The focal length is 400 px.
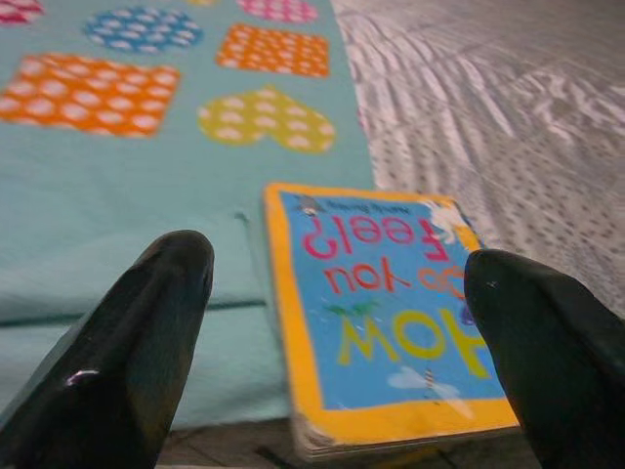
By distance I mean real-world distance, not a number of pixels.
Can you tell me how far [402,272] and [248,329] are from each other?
0.106 meters

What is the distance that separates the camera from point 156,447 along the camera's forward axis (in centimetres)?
7.1

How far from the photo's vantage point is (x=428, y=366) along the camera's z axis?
0.207 meters

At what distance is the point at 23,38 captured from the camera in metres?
0.408

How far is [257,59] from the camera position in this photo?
0.474 meters

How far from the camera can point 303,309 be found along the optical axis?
218mm

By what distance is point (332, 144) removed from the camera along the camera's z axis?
1.215 feet

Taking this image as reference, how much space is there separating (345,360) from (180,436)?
9.1cm

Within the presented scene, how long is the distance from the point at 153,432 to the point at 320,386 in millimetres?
125

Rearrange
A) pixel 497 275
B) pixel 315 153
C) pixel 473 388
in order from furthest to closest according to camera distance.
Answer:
pixel 315 153, pixel 473 388, pixel 497 275

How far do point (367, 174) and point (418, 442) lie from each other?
221 mm

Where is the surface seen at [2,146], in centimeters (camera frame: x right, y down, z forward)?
(-22.9, -6.4, 28.8)

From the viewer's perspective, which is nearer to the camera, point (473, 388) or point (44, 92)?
point (473, 388)

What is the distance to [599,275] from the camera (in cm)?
30.9

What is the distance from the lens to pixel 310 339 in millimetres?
204

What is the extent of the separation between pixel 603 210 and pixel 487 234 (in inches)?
5.76

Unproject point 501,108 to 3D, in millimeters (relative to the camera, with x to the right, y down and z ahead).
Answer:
(233, -158, 500)

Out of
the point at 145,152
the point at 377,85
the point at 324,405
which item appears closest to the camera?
the point at 324,405

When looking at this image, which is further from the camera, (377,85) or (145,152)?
(377,85)

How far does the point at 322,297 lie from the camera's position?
0.227 meters

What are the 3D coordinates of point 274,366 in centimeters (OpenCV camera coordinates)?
(-2.1, 6.6, 19.8)

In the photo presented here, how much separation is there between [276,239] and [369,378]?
10.3 cm

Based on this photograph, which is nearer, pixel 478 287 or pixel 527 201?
pixel 478 287
